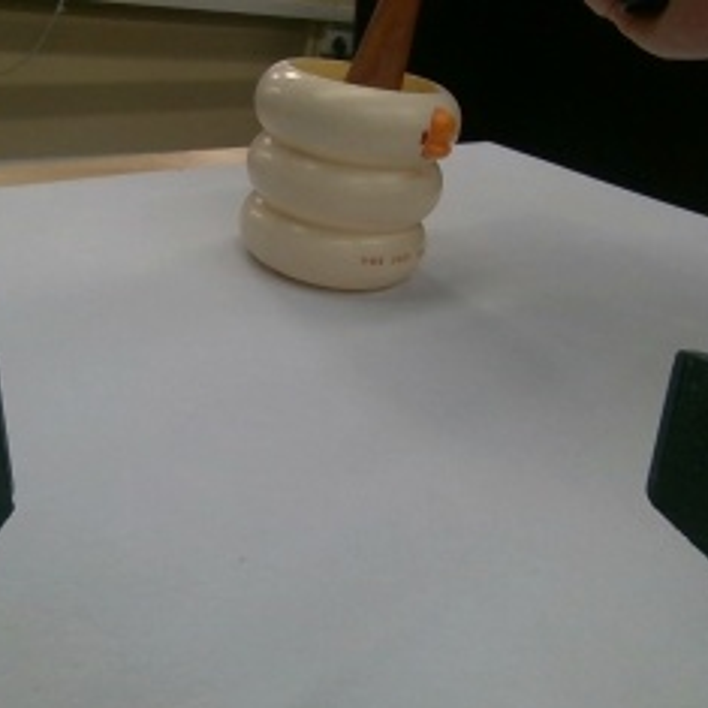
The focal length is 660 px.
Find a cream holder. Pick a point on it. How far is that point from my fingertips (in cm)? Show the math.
Where the fingertips would meet: at (317, 373), depth ≈ 11.2 cm
Cream holder: at (350, 143), depth ≈ 29.8 cm
Forward = object depth - fingertip depth = 29.8 - 11.2 = 18.6 cm
Right of the fingertips ≈ 3.2 cm
Down from the fingertips ≈ -10.2 cm
Total distance = sqrt(forward^2 + right^2 + down^2) = sqrt(18.6^2 + 3.2^2 + (-10.2)^2) = 21.5 cm
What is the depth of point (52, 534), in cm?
18.7
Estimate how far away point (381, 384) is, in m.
0.276
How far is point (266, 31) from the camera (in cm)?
172.1
